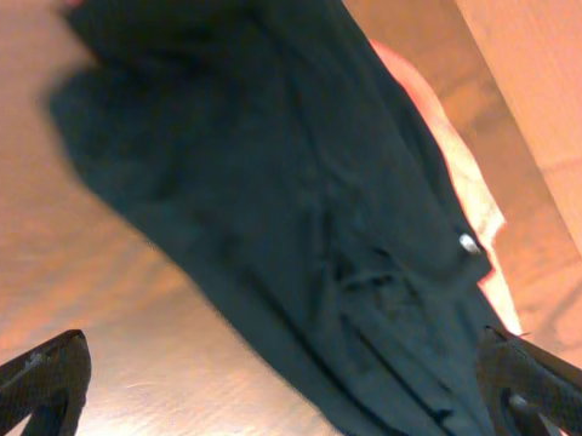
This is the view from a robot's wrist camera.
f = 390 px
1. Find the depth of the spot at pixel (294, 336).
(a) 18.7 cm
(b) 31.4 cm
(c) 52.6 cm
(b)
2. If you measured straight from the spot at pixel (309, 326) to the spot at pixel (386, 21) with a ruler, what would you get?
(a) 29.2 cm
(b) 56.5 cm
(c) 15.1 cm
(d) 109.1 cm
(a)
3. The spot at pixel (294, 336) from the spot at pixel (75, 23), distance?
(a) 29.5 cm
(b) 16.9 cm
(a)
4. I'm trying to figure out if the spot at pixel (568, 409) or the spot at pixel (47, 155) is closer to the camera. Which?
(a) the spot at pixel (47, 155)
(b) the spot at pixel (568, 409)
(b)
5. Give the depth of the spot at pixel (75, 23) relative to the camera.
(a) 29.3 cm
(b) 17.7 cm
(a)
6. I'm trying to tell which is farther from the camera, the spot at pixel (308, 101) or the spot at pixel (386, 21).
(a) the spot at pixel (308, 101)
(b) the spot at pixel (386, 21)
(b)
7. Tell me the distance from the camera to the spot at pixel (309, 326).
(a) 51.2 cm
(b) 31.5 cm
(b)
